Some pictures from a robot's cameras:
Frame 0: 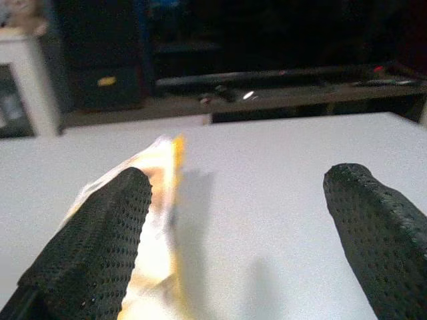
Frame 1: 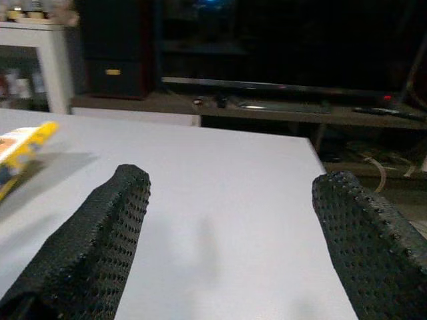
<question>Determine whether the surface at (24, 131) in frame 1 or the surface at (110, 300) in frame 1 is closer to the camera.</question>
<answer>the surface at (110, 300) in frame 1</answer>
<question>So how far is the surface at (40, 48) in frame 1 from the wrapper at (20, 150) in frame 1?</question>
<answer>92.5 cm</answer>
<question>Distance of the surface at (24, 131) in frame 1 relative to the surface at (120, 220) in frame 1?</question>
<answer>37.4 cm</answer>
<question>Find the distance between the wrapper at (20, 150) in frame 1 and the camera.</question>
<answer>33.6 cm</answer>
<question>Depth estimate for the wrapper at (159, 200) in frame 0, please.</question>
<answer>21.1 cm</answer>
